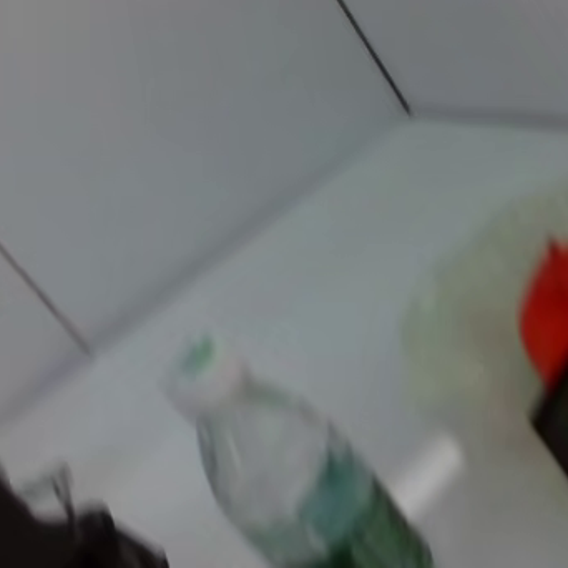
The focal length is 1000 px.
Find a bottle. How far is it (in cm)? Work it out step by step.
Location: (293, 485)
Edges: (232, 522), (338, 434)
Apparent size = sqrt((338 - 232)**2 + (522 - 434)**2) = 138 px
Actual size ~ 5.6 cm
Depth = focal length * actual size / apparent size = 1000 * 5.6 / 138 = 40.6 cm
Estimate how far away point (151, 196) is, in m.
0.967
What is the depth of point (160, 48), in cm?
94.6
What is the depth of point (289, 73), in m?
1.003
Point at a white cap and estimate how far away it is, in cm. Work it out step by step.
Location: (208, 376)
Edges: (176, 406), (232, 350)
Apparent size = sqrt((232 - 176)**2 + (406 - 350)**2) = 79 px
Actual size ~ 3.2 cm
Depth = focal length * actual size / apparent size = 1000 * 3.2 / 79 = 40.5 cm
